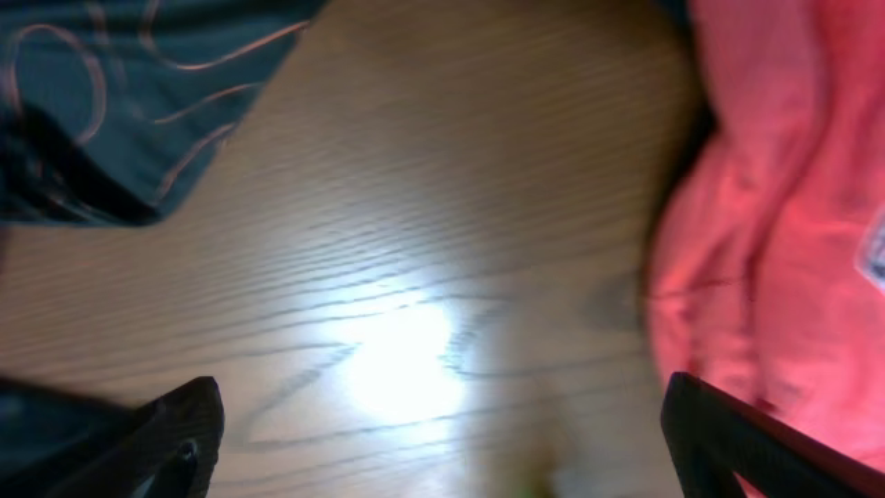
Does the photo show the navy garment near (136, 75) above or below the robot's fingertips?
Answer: The navy garment near (136, 75) appears above the robot's fingertips in the photo.
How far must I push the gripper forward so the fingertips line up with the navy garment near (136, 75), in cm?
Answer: Estimated 14.6 centimetres.
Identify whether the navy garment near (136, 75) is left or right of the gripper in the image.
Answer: Left, I think.
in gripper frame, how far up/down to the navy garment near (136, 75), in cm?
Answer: Move 5.8 centimetres up.
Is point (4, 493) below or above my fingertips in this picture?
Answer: In the picture, point (4, 493) is below the fingertips.
